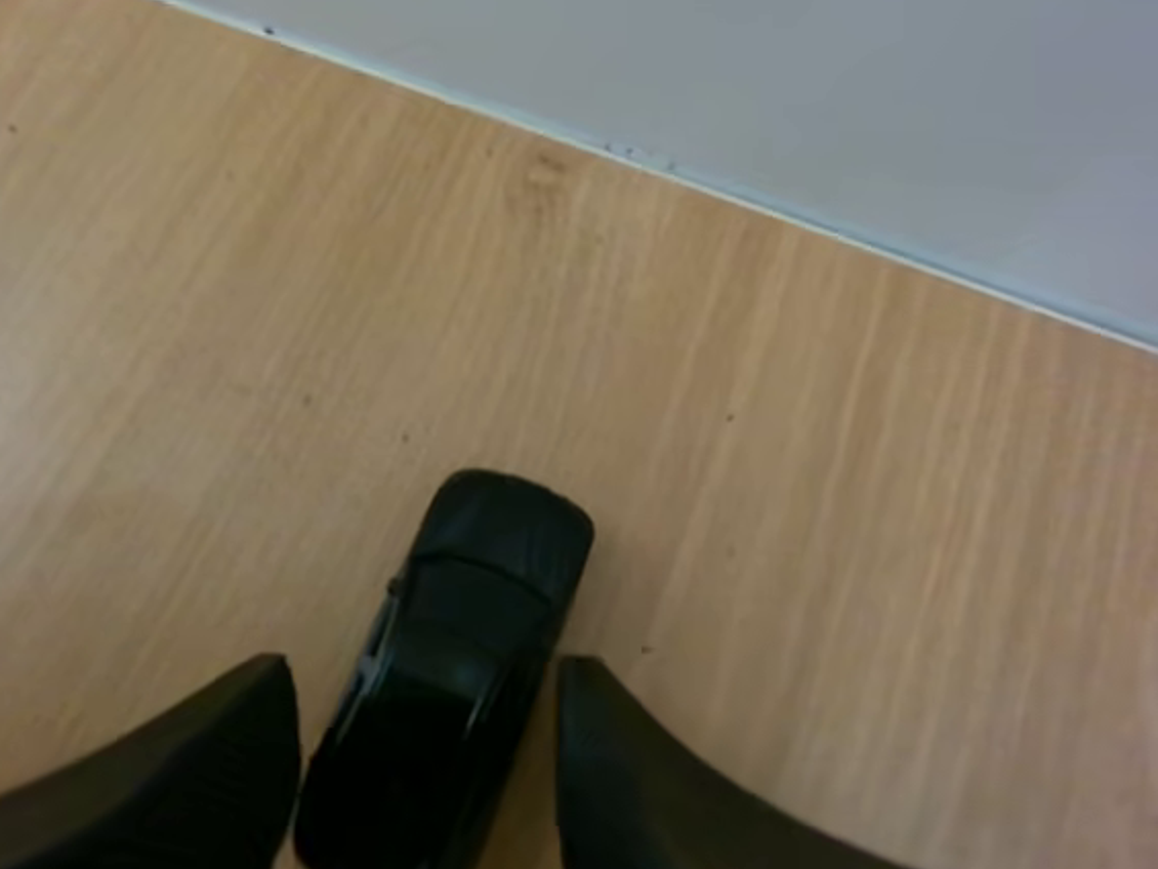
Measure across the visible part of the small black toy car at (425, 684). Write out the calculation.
Actual size ≈ 2.6 cm
Edges: (360, 660), (525, 723)
Size in pixels = sqrt((525 - 360)^2 + (723 - 660)^2) = 177 px
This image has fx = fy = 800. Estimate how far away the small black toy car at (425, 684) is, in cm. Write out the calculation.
Depth = focal length * actual size / size in pixels = 800 * 2.6 / 177 = 11.8 cm
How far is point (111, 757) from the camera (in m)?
0.081
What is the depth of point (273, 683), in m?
0.107
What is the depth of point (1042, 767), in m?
0.127
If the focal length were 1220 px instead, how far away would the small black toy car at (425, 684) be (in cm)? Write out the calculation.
Depth = focal length * actual size / size in pixels = 1220 * 2.6 / 177 = 17.9 cm
